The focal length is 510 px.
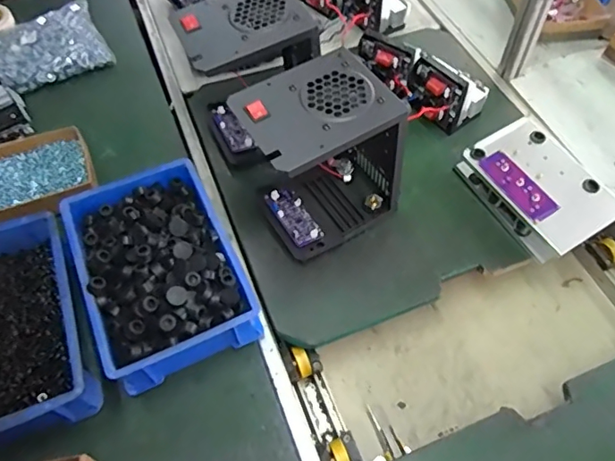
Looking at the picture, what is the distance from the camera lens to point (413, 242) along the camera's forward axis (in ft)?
2.62

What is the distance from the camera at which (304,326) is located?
754 mm

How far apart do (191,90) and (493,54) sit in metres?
0.65

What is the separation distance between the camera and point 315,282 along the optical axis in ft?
2.55

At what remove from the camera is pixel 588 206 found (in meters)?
0.77

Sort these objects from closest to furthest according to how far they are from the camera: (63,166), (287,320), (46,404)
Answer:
1. (46,404)
2. (287,320)
3. (63,166)

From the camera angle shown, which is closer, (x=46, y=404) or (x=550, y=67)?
(x=46, y=404)

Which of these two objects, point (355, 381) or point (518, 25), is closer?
point (355, 381)

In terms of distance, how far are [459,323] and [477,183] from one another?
243mm

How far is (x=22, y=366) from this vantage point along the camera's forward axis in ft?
2.17

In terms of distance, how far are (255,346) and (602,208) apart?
0.57 meters

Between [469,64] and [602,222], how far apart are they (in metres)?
0.49

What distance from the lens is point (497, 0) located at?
1.21 m

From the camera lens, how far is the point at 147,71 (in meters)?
1.09

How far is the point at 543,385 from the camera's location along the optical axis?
772 mm

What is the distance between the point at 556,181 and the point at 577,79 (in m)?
0.37

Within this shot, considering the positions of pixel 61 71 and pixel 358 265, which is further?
pixel 61 71

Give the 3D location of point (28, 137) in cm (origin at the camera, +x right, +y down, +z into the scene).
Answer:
(-50.0, -16.8, 94.3)

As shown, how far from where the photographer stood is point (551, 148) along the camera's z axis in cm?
83.1

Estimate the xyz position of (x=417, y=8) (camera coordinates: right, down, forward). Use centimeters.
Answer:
(25.4, -51.4, 116.4)

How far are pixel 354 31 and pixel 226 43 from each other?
0.41m

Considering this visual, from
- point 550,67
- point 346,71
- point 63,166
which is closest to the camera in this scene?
point 346,71

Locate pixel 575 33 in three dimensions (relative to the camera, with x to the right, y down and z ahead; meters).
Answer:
(0.584, -0.430, 1.077)
